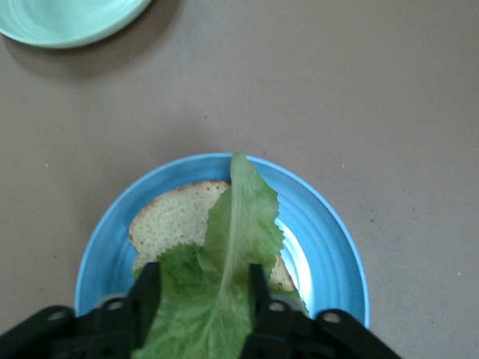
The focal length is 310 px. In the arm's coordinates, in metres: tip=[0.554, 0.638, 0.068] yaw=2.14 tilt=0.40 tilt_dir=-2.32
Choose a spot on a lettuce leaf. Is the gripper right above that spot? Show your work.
Lettuce leaf: pixel (202, 321)
Where the gripper would land: (215, 276)
Gap right in the picture ≈ -0.009 m
Gap up in the picture ≈ -0.027 m
Picture right, in the arm's axes = (cos(yaw), sin(yaw)) = (cos(2.14), sin(2.14)) = (-0.539, 0.842)
Picture up, in the arm's axes = (-sin(yaw), cos(yaw)) = (-0.842, -0.539)
Move = gap right × picture right + gap up × picture up = -0.009 × (-0.539, 0.842) + (-0.027) × (-0.842, -0.539) = (0.028, 0.007) m
New position = tip + move = (0.554, 0.638) + (0.028, 0.007) = (0.582, 0.645) m
Length of the move = √(0.028² + 0.007²) = 0.029 m
Lined up (within 0.02 m)? 0.029 ≥ 0.02, so no
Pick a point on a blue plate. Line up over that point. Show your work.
Blue plate: pixel (320, 255)
Where the gripper would land: (215, 276)
Gap right in the picture ≈ 0.072 m
Gap up in the picture ≈ 0.013 m
Picture right, in the arm's axes = (cos(yaw), sin(yaw)) = (cos(2.14), sin(2.14)) = (-0.539, 0.842)
Picture up, in the arm's axes = (-sin(yaw), cos(yaw)) = (-0.842, -0.539)
Move = gap right × picture right + gap up × picture up = 0.072 × (-0.539, 0.842) + 0.013 × (-0.842, -0.539) = (-0.050, 0.054) m
New position = tip + move = (0.554, 0.638) + (-0.050, 0.054) = (0.504, 0.692) m
Length of the move = √((-0.050)² + 0.054²) = 0.074 m
Lined up already (within 0.02 m)? 0.074 ≥ 0.02, so no
